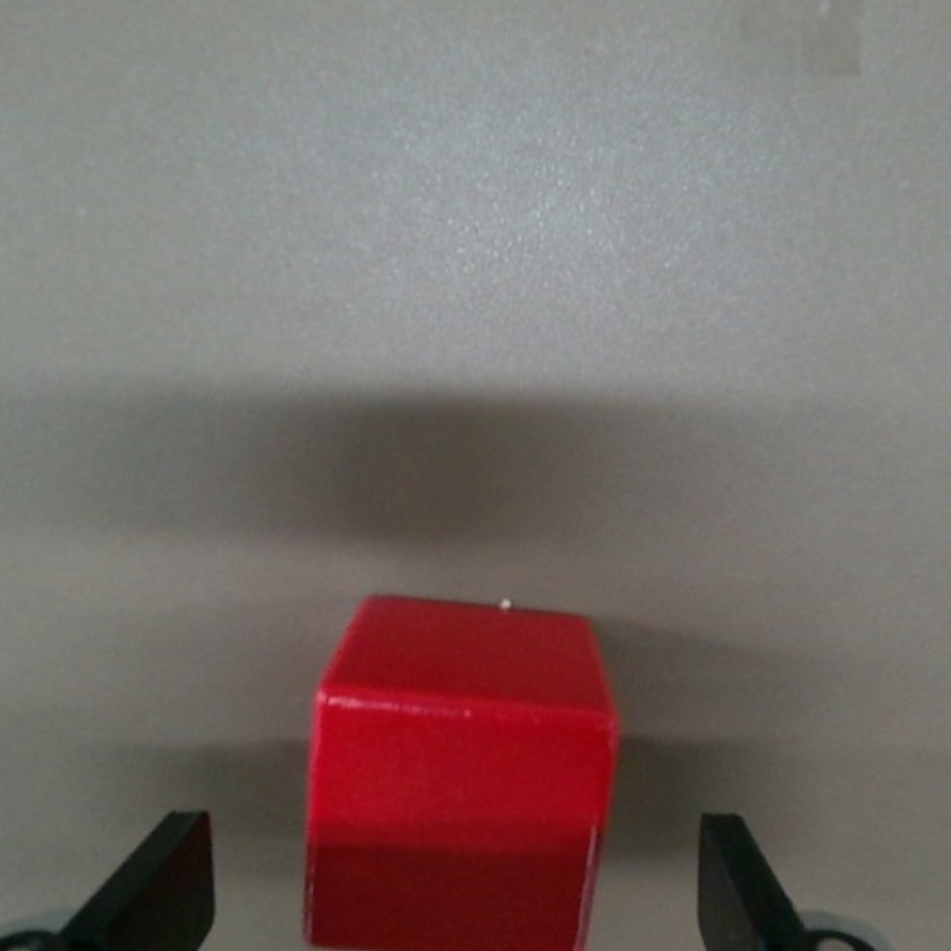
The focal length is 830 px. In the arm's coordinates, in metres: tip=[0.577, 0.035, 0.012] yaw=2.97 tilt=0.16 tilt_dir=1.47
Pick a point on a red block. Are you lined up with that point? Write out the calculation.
Red block: at (463, 777)
Where the gripper would land: (457, 833)
Error right in the image ≈ 0.003 m
Error up in the image ≈ 0.027 m
Image right, in the arm's axes = (cos(yaw), sin(yaw)) = (cos(2.97), sin(2.97)) = (-0.985, 0.171)
Image up, in the arm's axes = (-sin(yaw), cos(yaw)) = (-0.171, -0.985)
Move = error right * image right + error up * image up = 0.003 * (-0.985, 0.171) + 0.027 * (-0.171, -0.985) = (-0.008, -0.026) m
Target = tip + move = (0.577, 0.035) + (-0.008, -0.026) = (0.569, 0.009) m
Length of the move = sqrt((-0.008)^2 + (-0.026)^2) = 0.027 m
Lined up (within 0.02 m)? 0.027 >= 0.02, so no
